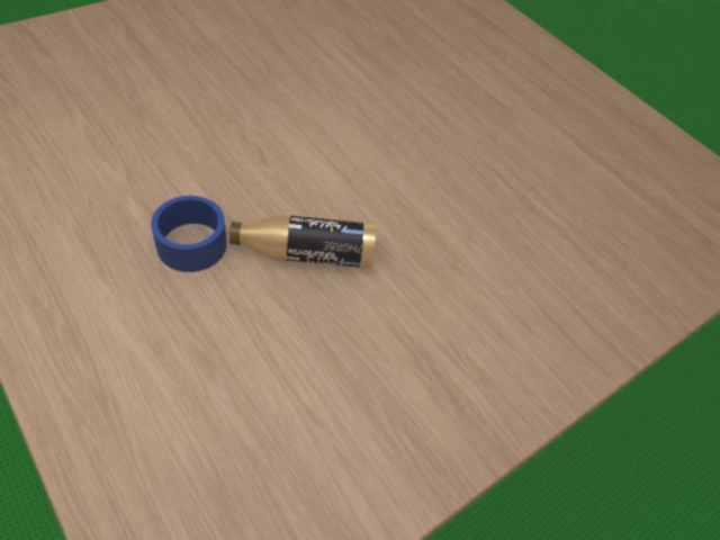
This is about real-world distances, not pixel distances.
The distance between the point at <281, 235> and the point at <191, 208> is 5 inches.
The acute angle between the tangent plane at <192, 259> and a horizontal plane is 90°.
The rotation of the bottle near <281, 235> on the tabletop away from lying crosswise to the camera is 2°.
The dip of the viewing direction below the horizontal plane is 52°.
